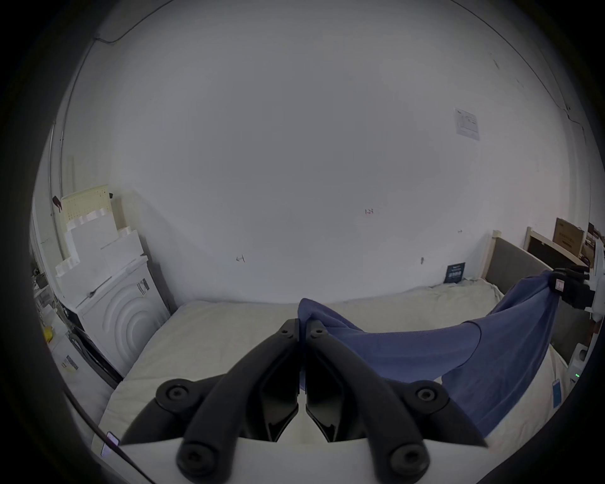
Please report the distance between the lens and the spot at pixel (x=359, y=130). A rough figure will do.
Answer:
About 0.65 meters.
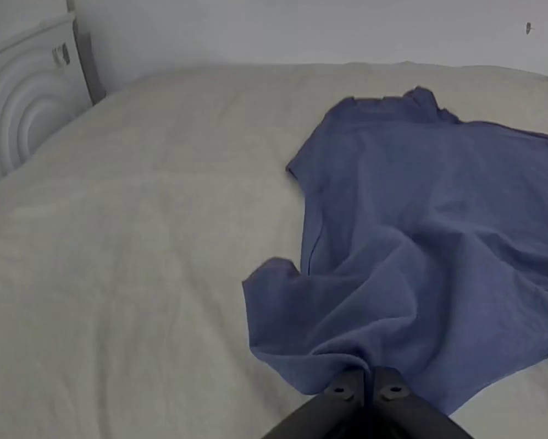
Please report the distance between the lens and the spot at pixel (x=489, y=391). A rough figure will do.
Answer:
About 0.16 meters.
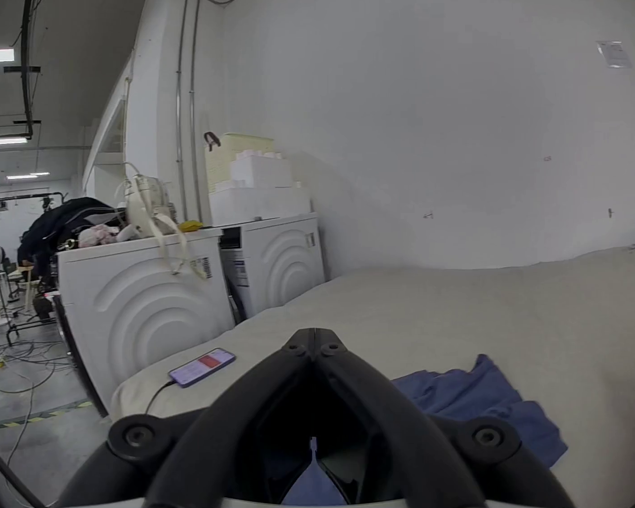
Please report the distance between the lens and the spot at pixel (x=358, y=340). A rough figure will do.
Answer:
About 0.63 meters.
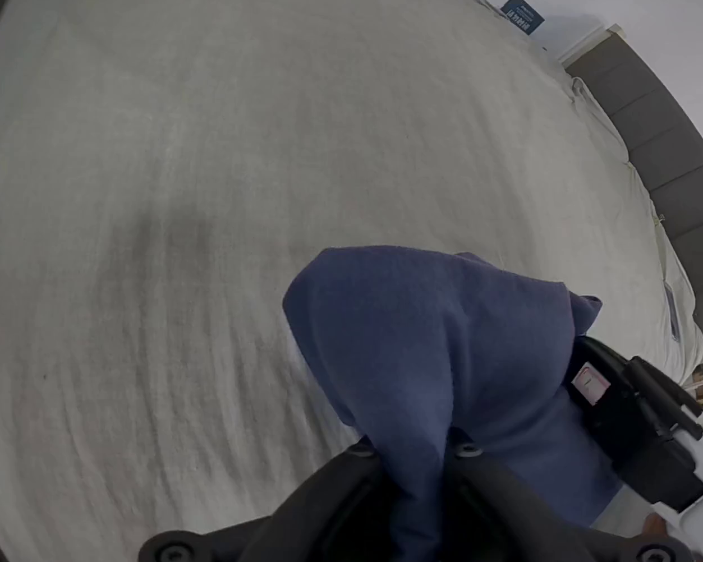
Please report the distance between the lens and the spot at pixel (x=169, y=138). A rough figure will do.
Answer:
About 0.13 meters.
